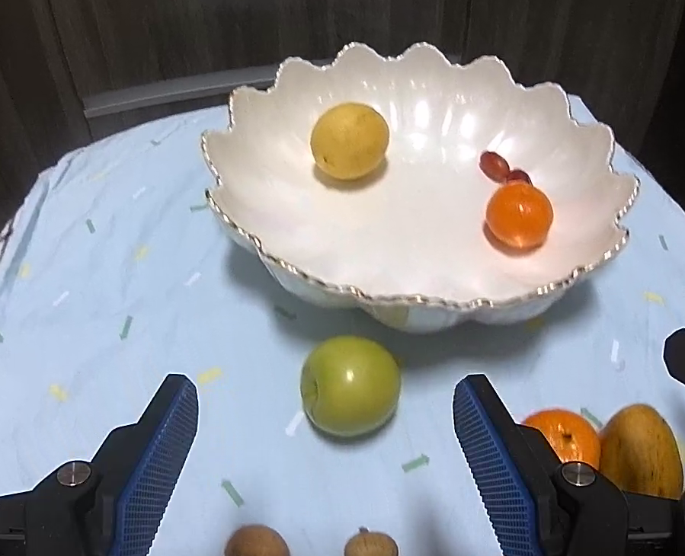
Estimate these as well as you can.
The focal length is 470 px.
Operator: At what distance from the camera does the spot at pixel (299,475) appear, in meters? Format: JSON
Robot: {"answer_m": 0.21}
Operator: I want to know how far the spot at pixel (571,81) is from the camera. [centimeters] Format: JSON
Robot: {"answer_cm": 69}
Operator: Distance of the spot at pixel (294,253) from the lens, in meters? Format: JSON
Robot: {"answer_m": 0.29}
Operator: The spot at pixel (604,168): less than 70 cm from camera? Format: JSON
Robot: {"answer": true}
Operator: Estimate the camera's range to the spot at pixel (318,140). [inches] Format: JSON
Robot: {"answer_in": 12}
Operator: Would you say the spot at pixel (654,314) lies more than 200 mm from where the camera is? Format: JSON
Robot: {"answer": true}
